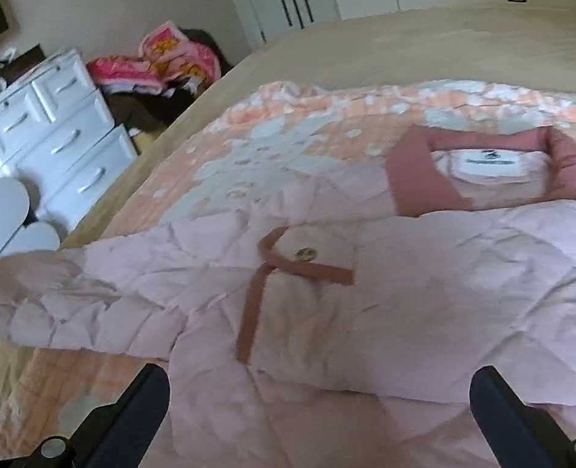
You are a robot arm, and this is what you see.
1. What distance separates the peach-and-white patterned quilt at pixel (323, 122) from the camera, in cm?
59.9 cm.
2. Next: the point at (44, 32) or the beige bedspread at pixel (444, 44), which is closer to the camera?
The beige bedspread at pixel (444, 44) sits closer.
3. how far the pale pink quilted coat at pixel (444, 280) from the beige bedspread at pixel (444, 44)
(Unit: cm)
Looks like 86.1 cm.
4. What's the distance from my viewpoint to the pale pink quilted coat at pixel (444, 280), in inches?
9.2 in or so.
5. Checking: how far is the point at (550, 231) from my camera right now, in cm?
The depth is 23.5 cm.
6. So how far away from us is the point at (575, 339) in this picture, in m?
I'd estimate 0.169 m.
